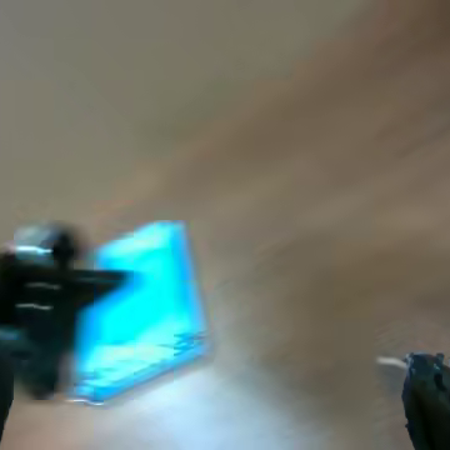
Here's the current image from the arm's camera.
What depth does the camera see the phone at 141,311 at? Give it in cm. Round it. approx. 26 centimetres
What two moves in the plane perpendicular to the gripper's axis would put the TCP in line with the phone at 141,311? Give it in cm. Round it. left: 4 centimetres / down: 9 centimetres
